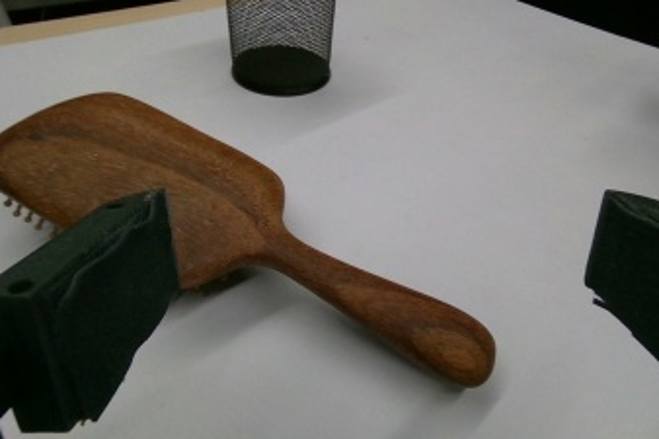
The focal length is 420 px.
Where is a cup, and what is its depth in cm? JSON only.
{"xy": [277, 0], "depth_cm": 28.6}
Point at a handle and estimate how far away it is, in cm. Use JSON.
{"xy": [431, 332], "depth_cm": 16.2}
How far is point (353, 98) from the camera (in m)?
0.343
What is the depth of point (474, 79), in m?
0.394
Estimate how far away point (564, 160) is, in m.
0.308
